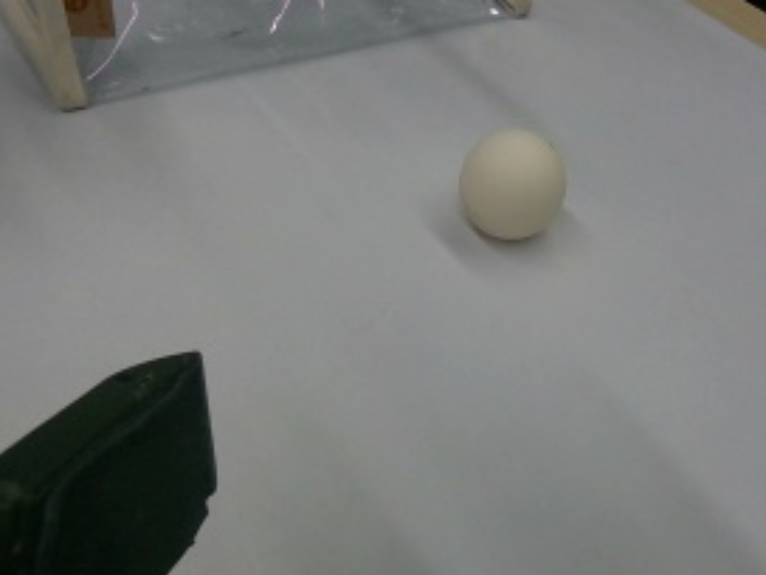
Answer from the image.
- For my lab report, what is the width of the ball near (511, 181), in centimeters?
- 3.8 centimeters
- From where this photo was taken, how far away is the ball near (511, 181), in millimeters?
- 213 millimeters
